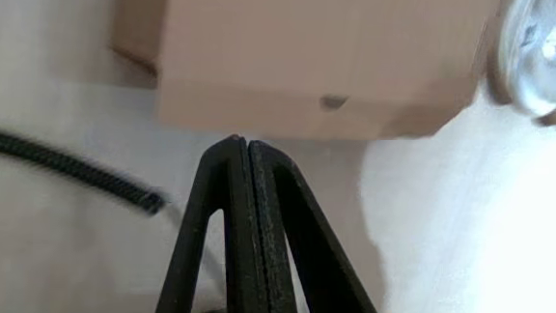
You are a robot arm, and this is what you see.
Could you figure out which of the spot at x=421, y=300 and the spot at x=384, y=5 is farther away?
spot at x=421, y=300
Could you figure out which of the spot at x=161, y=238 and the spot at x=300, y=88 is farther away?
spot at x=161, y=238
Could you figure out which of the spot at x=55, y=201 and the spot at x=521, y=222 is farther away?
spot at x=521, y=222
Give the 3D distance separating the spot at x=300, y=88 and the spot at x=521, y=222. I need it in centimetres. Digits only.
54.5
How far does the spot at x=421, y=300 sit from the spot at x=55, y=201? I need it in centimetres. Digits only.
52.6
